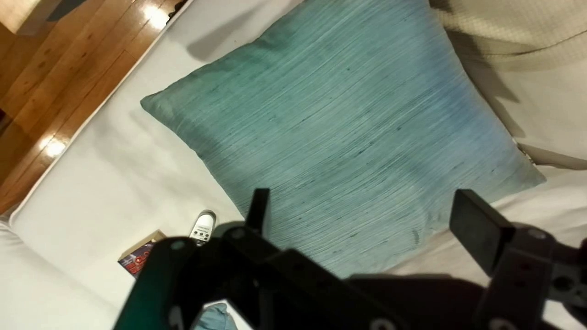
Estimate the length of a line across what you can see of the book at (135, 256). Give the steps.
Actual span ≈ 10.0 cm
Edge pixels: (126, 270), (153, 233)
Apparent span = √((153 - 126)² + (270 - 233)²) = 46 px
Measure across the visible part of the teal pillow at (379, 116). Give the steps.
Actual span ≈ 30.8 cm
Edge pixels: (236, 204), (462, 67)
Apparent span = √((462 - 236)² + (204 - 67)²) = 264 px
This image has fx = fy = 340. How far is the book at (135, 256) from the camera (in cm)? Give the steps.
Depth = focal length · actual span / apparent span = 340 · 10.0 / 46 = 73.9 cm
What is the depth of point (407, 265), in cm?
62.1
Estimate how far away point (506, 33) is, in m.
0.489
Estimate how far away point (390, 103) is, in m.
0.351
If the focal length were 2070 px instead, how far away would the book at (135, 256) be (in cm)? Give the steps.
Depth = focal length · actual span / apparent span = 2070 · 10.0 / 46 = 450.0 cm
